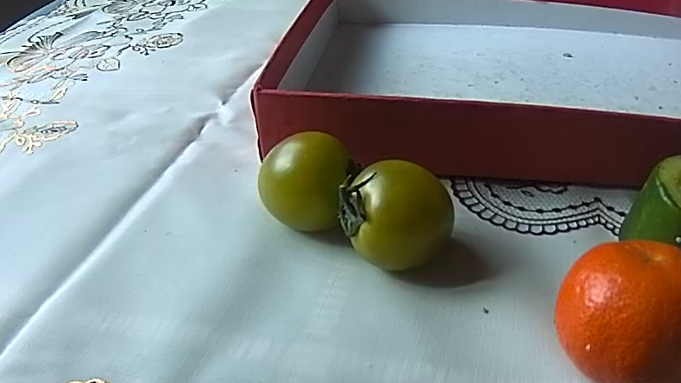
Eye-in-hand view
Planning a pinch grasp on the green tomato at pixel column 397, row 211: how wide is it?
approximately 3.3 cm
Estimate how far the green tomato at pixel column 397, row 211 lies from the orange at pixel column 638, row 305 in the physical scene.
approximately 7.6 cm
Which is further into the scene, the green tomato at pixel column 397, row 211 or the orange at pixel column 638, row 305?
the green tomato
